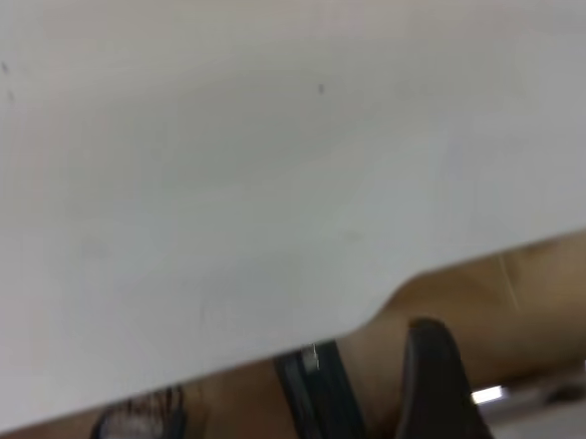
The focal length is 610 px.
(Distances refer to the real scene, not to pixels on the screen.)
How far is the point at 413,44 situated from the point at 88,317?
278 millimetres

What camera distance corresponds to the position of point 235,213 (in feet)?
1.316

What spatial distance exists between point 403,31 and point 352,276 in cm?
17.1

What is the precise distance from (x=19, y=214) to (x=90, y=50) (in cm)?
11.9

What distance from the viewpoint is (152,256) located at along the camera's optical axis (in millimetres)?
398

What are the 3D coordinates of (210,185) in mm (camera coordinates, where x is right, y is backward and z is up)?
(-54, -404, 22)

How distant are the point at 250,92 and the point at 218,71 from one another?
26 mm

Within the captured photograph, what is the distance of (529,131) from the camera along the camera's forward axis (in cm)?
40.7

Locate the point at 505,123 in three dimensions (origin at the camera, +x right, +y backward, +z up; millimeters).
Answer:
(141, -408, 64)

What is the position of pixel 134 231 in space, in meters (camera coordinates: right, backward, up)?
(-0.102, -0.400, -0.007)

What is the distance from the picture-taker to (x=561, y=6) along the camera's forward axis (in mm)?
420

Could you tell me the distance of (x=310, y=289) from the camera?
1.286 ft

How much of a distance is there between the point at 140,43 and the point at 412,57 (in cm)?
18.4

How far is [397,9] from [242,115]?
5.09 inches

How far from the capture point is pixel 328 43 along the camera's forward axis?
1.373ft

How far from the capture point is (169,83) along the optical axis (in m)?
0.416

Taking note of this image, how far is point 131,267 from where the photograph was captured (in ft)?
1.301

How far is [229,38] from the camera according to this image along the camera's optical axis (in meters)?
0.420
